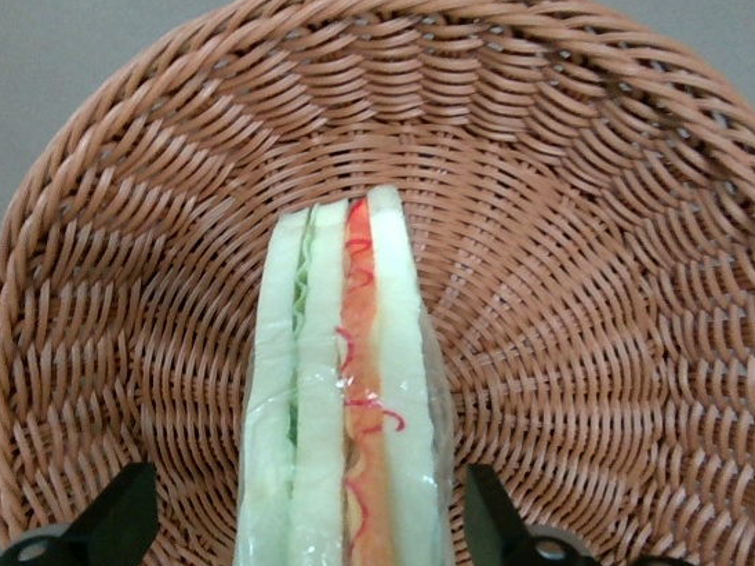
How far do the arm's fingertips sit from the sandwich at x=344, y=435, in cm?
The sandwich at x=344, y=435 is 3.6 cm away.
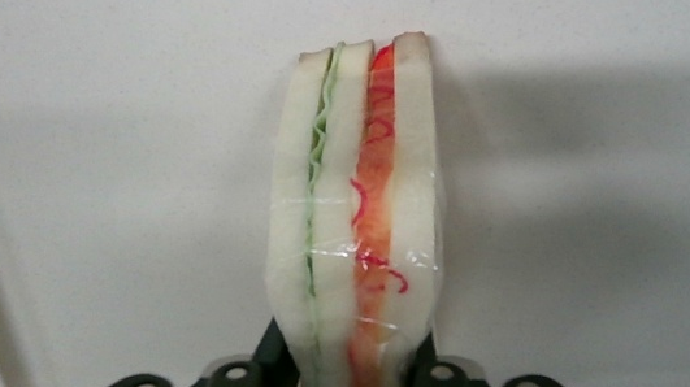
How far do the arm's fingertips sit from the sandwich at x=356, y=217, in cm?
The sandwich at x=356, y=217 is 5.2 cm away.
